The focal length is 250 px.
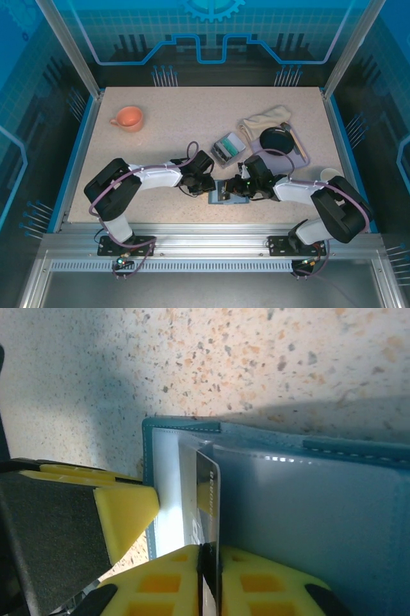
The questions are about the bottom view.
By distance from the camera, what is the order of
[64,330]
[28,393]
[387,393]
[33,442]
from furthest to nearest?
[33,442]
[28,393]
[64,330]
[387,393]

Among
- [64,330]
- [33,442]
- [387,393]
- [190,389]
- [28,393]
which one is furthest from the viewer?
[33,442]

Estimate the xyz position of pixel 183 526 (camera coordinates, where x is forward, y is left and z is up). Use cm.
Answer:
(12.7, 1.1, -3.1)

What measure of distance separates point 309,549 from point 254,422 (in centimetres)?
4.7

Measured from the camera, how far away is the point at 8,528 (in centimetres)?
9.3

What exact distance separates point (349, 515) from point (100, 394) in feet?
0.560

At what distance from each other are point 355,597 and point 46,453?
1.150 feet

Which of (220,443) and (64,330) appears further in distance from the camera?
(64,330)

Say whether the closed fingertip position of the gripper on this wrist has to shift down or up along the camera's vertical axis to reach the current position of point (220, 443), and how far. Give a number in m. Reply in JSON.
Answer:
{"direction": "up", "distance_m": 0.042}

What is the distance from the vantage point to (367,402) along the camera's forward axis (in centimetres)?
6.7

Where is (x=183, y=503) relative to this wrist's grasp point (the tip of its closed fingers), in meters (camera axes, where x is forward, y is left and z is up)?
(0.029, 0.012, 0.016)

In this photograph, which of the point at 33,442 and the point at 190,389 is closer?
the point at 190,389

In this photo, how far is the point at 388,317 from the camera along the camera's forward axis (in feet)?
0.198

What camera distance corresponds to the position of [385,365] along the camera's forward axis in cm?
6.2

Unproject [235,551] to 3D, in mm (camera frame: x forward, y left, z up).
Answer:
(83, -10, -28)

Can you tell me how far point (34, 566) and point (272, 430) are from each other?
0.105 metres

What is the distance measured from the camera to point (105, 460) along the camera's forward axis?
0.192 m

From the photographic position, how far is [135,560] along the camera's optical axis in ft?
0.632

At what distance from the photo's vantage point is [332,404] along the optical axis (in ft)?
0.239

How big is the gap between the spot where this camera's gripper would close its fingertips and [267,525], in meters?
0.028

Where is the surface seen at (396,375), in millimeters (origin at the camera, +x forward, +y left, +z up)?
(62, -47, 22)

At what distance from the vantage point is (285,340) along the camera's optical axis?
79 millimetres

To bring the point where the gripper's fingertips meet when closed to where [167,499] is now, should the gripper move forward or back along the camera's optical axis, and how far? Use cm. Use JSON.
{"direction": "forward", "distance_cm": 4.1}

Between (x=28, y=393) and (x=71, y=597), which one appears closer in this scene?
(x=71, y=597)

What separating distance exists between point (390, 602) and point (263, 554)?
3.3 cm

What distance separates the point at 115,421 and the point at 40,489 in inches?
3.23

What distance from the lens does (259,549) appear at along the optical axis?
0.081m
